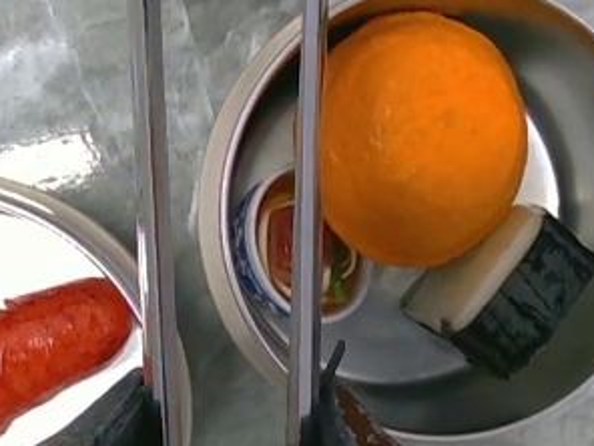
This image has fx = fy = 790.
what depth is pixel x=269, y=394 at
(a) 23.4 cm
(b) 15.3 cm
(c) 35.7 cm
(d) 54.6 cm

a

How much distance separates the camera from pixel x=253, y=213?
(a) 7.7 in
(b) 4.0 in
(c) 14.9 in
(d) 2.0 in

a

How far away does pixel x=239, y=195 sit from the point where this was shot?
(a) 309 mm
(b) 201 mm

b

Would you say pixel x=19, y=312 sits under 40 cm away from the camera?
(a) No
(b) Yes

b

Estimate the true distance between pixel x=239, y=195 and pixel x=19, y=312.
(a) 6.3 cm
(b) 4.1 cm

a

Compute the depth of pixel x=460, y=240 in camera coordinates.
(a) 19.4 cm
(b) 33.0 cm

a

